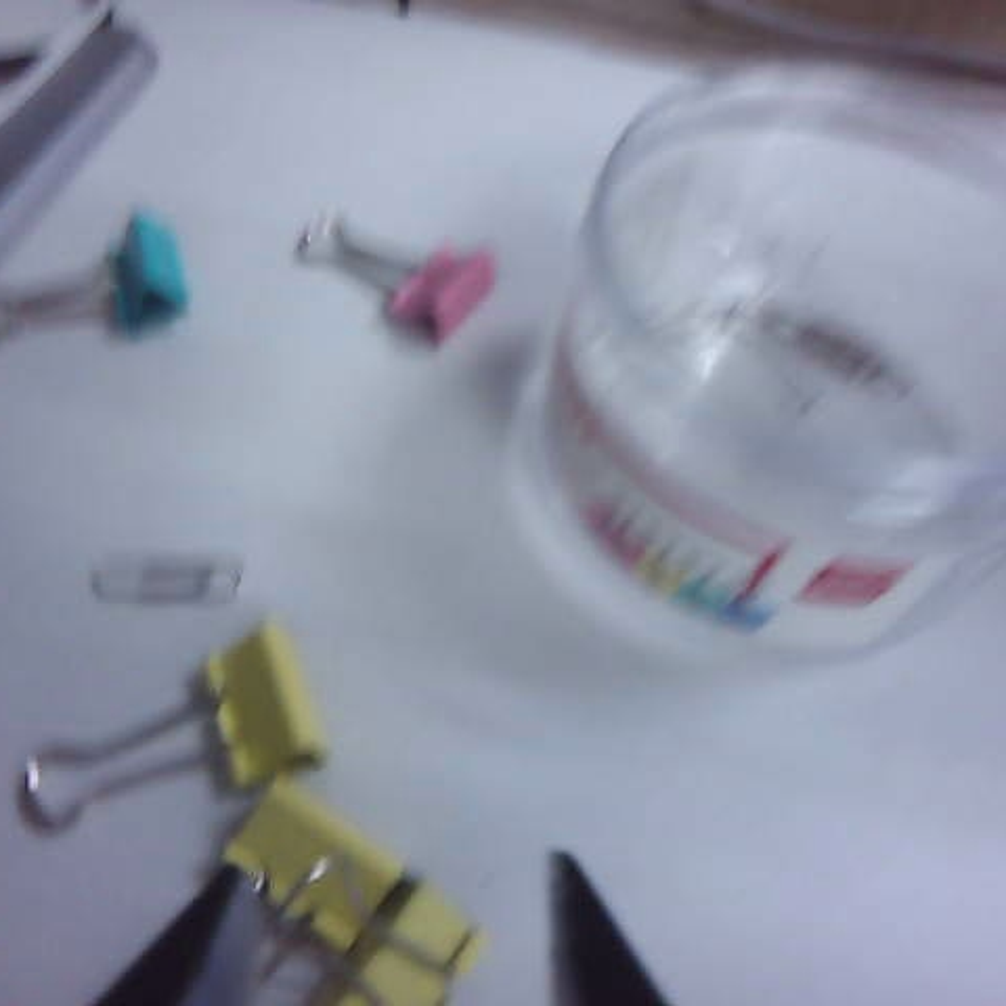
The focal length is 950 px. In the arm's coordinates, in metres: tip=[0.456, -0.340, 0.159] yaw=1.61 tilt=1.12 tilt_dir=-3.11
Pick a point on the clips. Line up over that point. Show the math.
Clips: pixel (300, 786)
Spot straight below the gripper: (422, 992)
Error right in the image ≈ -0.023 m
Error up in the image ≈ 0.032 m
Image right, in the arm's axes = (cos(yaw), sin(yaw)) = (cos(1.61), sin(1.61)) = (-0.039, 0.999)
Image up, in the arm's axes = (-sin(yaw), cos(yaw)) = (-0.999, -0.039)
Move = error right × image right + error up × image up = -0.023 × (-0.039, 0.999) + 0.032 × (-0.999, -0.039) = (-0.031, -0.024) m
Goal = tip + move = (0.456, -0.340) + (-0.031, -0.024) = (0.425, -0.364) m
Distance to move = √((-0.031)² + (-0.024)²) = 0.039 m
Lined up already (within 0.02 m)? 0.039 ≥ 0.02, so no
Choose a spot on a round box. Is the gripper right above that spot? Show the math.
Round box: pixel (814, 378)
Spot straight below the gripper: (422, 992)
Error right in the image ≈ 0.087 m
Error up in the image ≈ 0.136 m
Image right, in the arm's axes = (cos(yaw), sin(yaw)) = (cos(1.61), sin(1.61)) = (-0.039, 0.999)
Image up, in the arm's axes = (-sin(yaw), cos(yaw)) = (-0.999, -0.039)
Move = error right × image right + error up × image up = 0.087 × (-0.039, 0.999) + 0.136 × (-0.999, -0.039) = (-0.139, 0.082) m
Goal = tip + move = (0.456, -0.340) + (-0.139, 0.082) = (0.317, -0.258) m
Distance to move = √((-0.139)² + 0.082²) = 0.161 m
Lined up (within 0.02 m)? 0.161 ≥ 0.02, so no
